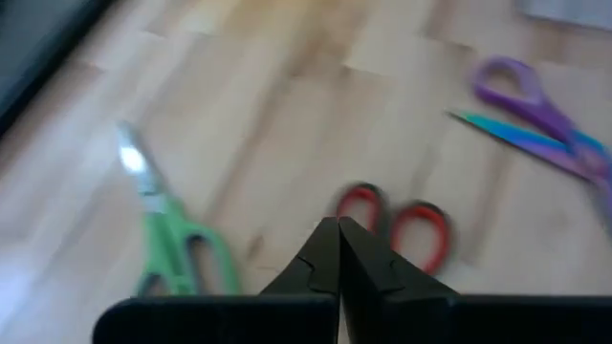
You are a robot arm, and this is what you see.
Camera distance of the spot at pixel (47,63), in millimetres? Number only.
300
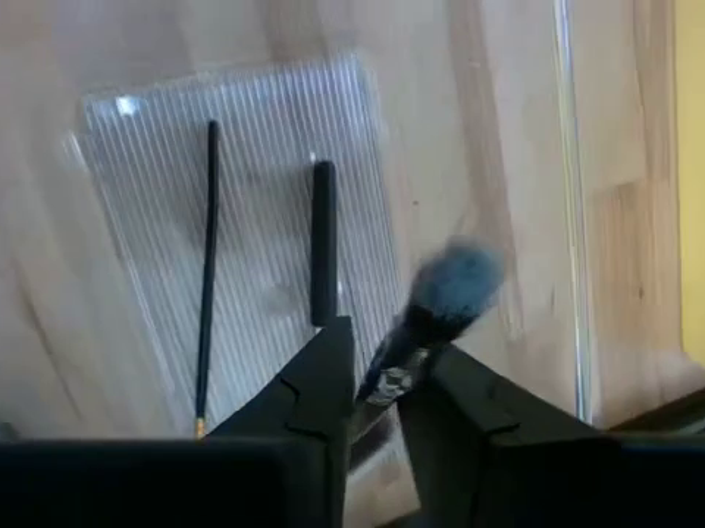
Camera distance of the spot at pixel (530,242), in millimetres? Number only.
253
